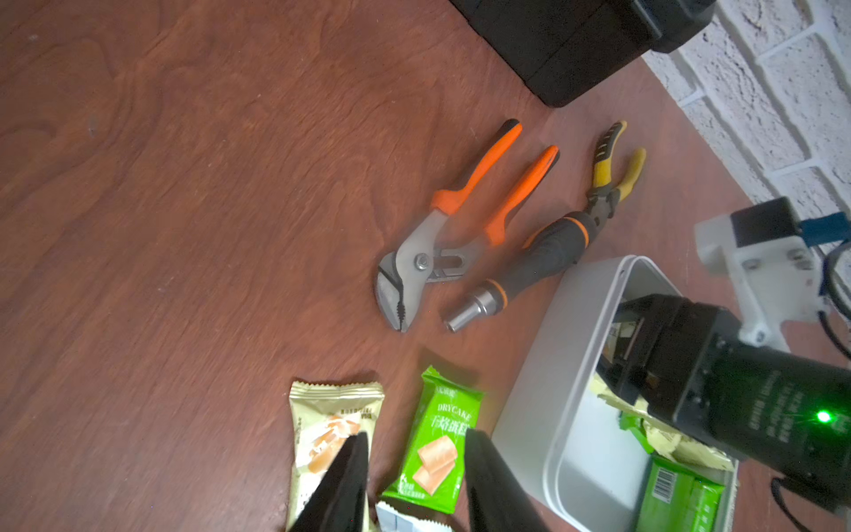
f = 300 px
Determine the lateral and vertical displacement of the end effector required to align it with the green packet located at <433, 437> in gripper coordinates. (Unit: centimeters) It's 0.9 cm to the right and 8.5 cm down.
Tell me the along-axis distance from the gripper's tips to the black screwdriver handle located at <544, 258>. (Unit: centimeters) Around 14.4 cm forward.
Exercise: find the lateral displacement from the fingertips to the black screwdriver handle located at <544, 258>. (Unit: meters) That's 0.095 m to the right.
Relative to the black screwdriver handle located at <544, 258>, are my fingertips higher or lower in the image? The fingertips are lower in the image.
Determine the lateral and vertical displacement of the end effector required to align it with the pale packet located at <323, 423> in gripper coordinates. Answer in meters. To center the pale packet located at <323, 423> on the tool axis, the gripper moves 0.053 m to the left and 0.056 m down.
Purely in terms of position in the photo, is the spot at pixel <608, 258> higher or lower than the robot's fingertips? In the photo, the spot at pixel <608, 258> appears higher than the robot's fingertips.
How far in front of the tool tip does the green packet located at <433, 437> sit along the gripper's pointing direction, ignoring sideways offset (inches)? About 2.4 in, forward only.
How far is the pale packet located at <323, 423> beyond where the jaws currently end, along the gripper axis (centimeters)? Approximately 4.9 cm.
